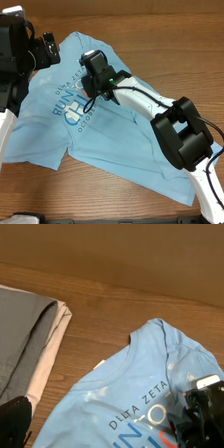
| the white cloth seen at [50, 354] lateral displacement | Left by 16cm |
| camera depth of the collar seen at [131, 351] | 44cm |
